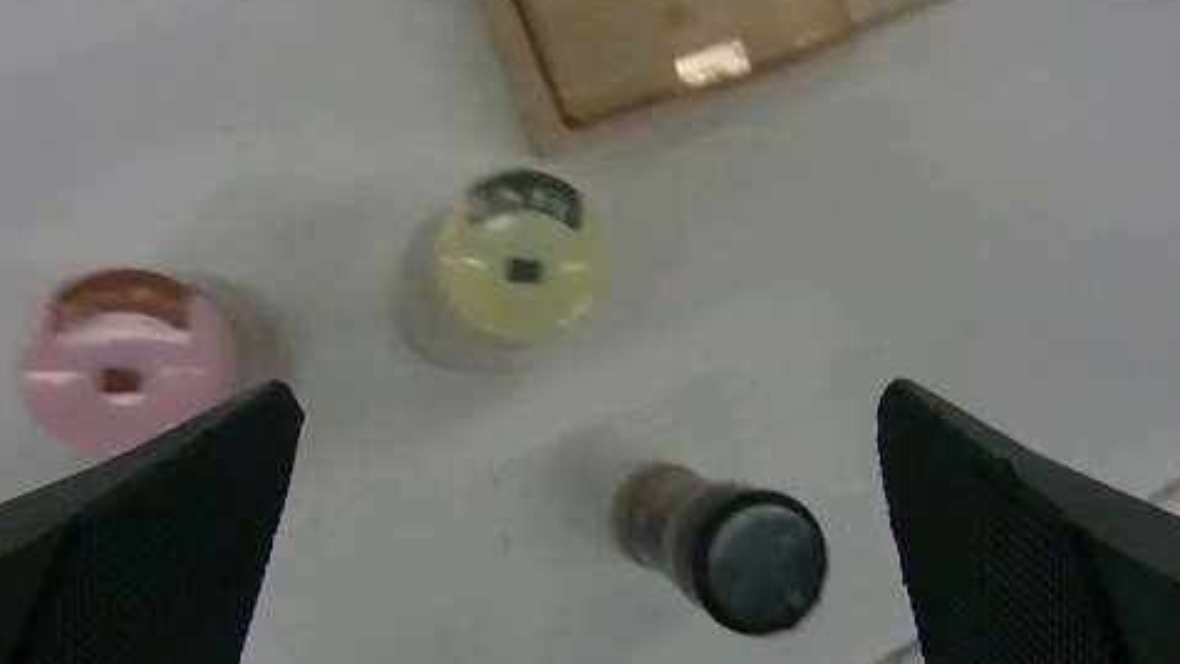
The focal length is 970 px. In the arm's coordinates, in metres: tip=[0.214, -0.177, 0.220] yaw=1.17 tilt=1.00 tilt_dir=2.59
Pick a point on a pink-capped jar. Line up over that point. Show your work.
Pink-capped jar: pixel (130, 355)
Spot straight below the gripper: (462, 432)
Error right in the picture: about -0.089 m
Error up in the picture: about 0.019 m
Picture right, in the arm's axes = (cos(yaw), sin(yaw)) = (cos(1.17), sin(1.17)) = (0.390, 0.921)
Picture up, in the arm's axes = (-sin(yaw), cos(yaw)) = (-0.921, 0.390)
Move = error right * picture right + error up * picture up = -0.089 * (0.390, 0.921) + 0.019 * (-0.921, 0.390) = (-0.052, -0.075) m
Goal = tip + move = (0.214, -0.177) + (-0.052, -0.075) = (0.162, -0.252) m
Distance to move = sqrt((-0.052)^2 + (-0.075)^2) = 0.091 m
Lined up to begin with (within 0.02 m)? 0.091 >= 0.02, so no
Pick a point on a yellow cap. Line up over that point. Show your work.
Yellow cap: pixel (521, 249)
Spot straight below the gripper: (462, 432)
Error right in the picture: about 0.005 m
Error up in the picture: about 0.049 m
Picture right, in the arm's axes = (cos(yaw), sin(yaw)) = (cos(1.17), sin(1.17)) = (0.390, 0.921)
Picture up, in the arm's axes = (-sin(yaw), cos(yaw)) = (-0.921, 0.390)
Move = error right * picture right + error up * picture up = 0.005 * (0.390, 0.921) + 0.049 * (-0.921, 0.390) = (-0.043, 0.024) m
Goal = tip + move = (0.214, -0.177) + (-0.043, 0.024) = (0.171, -0.153) m
Distance to move = sqrt((-0.043)^2 + 0.024^2) = 0.049 m
Lined up to begin with (within 0.02 m)? 0.049 >= 0.02, so no
